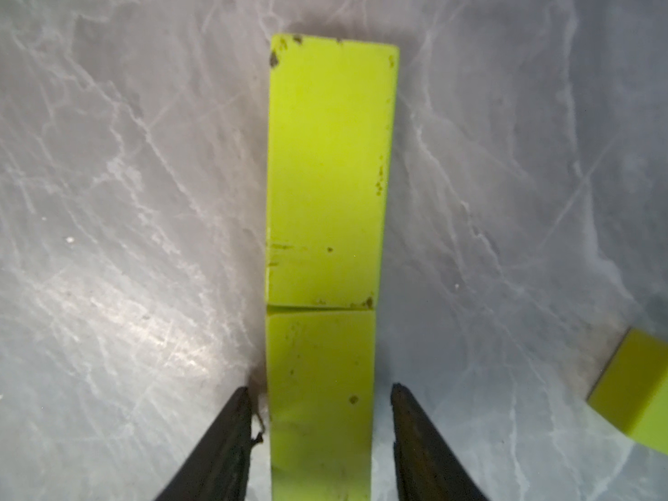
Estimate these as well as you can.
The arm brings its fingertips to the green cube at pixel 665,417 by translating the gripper 107 millimeters to the right, 4 millimeters down and 0 millimeters back.
